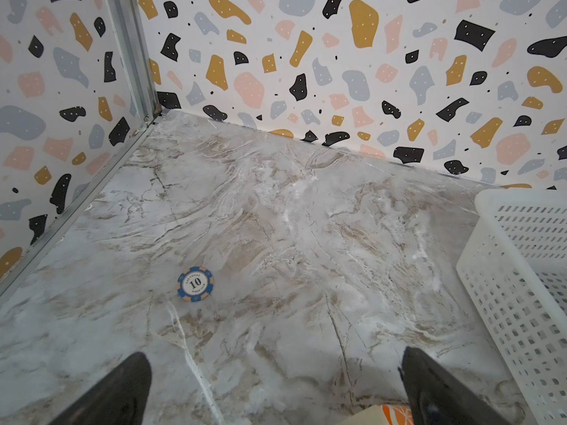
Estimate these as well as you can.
grip width for the blue poker chip near x=197, y=278: 38 millimetres
farther of the blue poker chip near x=197, y=278 and the white perforated basket near x=551, y=267: The white perforated basket
3D distance between the white perforated basket near x=551, y=267 and the blue poker chip near x=197, y=278: 519 millimetres
